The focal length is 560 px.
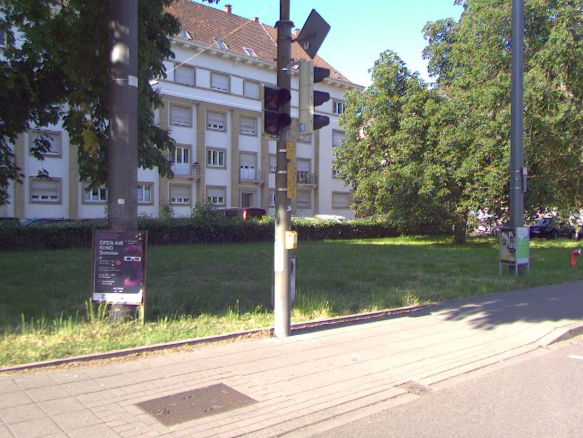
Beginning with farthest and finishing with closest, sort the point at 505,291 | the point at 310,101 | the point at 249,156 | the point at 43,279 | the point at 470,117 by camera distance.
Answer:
the point at 249,156, the point at 470,117, the point at 43,279, the point at 505,291, the point at 310,101

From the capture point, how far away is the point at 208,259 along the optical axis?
16088mm

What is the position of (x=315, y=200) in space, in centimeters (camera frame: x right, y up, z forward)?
(236, 182, 5620)

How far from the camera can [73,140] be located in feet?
28.6

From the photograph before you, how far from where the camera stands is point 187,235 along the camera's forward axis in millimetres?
24850

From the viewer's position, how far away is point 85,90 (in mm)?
9237

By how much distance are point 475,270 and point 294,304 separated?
23.7 ft

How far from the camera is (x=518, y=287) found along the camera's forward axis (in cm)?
1123

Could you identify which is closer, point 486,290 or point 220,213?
point 486,290

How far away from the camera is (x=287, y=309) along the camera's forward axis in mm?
7908

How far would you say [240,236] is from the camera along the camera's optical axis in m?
26.7

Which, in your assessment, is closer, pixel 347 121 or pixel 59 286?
pixel 59 286

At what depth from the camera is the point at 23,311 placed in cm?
722

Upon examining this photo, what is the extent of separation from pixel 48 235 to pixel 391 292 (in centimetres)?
1506

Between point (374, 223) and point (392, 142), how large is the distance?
27.0ft

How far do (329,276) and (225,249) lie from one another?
9469mm

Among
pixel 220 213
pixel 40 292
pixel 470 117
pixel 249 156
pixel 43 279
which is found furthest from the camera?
pixel 249 156

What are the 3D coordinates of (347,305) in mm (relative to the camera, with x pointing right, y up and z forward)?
(829, -1248, 8455)

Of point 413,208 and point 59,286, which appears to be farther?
point 413,208

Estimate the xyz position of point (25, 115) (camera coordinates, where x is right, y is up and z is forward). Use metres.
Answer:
(-6.62, 2.47, 13.40)

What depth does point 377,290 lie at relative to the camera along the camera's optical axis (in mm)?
10130

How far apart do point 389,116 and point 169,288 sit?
21.4 m

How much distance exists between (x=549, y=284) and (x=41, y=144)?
12596mm
